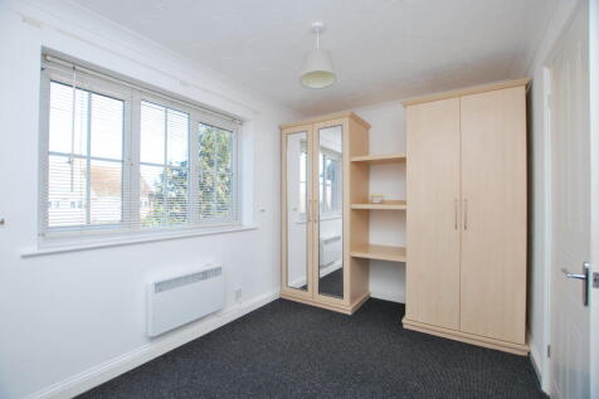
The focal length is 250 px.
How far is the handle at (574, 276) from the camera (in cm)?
96.0
